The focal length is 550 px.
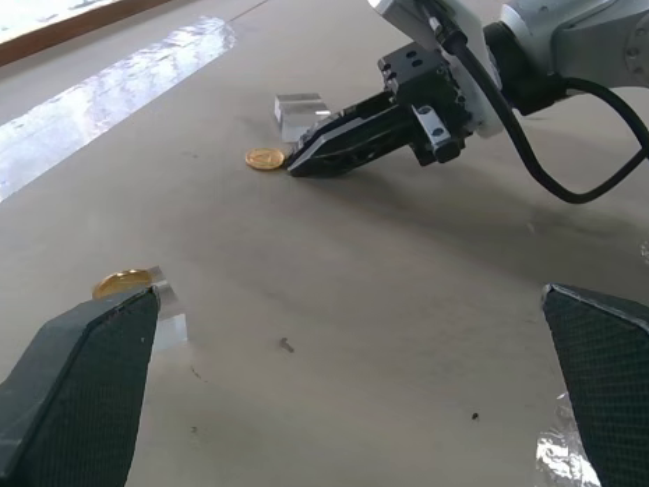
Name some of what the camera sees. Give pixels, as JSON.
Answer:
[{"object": "clear holder", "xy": [169, 313]}]

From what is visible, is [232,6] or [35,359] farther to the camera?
[232,6]

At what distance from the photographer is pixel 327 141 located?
0.306 m

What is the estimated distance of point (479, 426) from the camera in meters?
0.203

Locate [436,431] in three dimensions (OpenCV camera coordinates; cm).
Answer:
(4.1, 6.9, 19.9)

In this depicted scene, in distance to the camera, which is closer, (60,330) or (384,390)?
(60,330)

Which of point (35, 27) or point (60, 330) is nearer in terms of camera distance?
point (60, 330)

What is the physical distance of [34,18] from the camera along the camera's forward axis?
406 millimetres

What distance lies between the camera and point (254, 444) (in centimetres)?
18.7

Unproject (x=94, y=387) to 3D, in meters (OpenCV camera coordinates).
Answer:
(-0.030, 0.019, 0.070)

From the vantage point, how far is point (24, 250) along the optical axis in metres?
0.251

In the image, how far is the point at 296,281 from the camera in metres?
0.254

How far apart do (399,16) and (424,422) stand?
180 mm

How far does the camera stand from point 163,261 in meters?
0.255

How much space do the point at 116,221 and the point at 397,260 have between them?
0.464 feet

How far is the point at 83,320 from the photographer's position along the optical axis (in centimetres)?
7.5

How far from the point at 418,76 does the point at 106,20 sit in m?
0.294

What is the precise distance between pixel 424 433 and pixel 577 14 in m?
0.211
